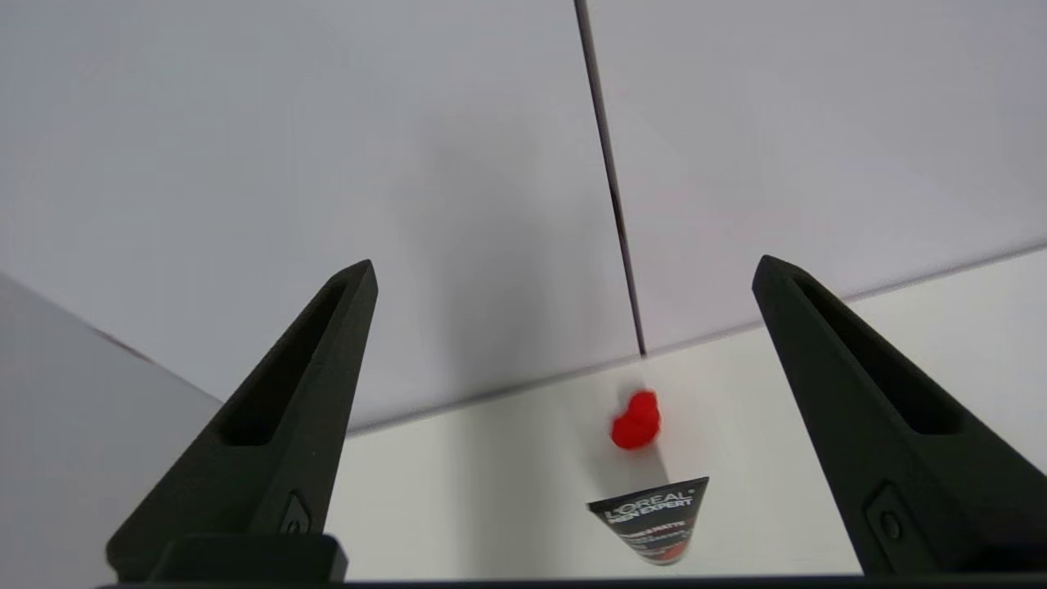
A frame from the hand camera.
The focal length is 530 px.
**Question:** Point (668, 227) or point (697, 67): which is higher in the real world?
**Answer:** The one that's higher is point (697, 67).

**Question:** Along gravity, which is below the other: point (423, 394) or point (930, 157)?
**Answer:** The one that's lower is point (423, 394).

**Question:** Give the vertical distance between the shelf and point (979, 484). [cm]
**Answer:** Point (979, 484) is 39.6 centimetres above the shelf.

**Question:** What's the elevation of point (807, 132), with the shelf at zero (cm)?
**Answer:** Point (807, 132) is 23.1 centimetres above the shelf.

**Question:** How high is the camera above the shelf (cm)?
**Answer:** The lens's height over the shelf is 47.6 centimetres.

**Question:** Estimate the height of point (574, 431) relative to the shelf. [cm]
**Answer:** Relative to the shelf, the height of point (574, 431) is 0.0 centimetres.

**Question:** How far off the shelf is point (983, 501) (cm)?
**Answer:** Measured up from the shelf, point (983, 501) is at 39.7 centimetres.

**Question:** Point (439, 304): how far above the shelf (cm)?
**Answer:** Relative to the shelf, the height of point (439, 304) is 15.7 centimetres.

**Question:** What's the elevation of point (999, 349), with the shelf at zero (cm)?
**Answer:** Point (999, 349) is 0.0 centimetres above the shelf.

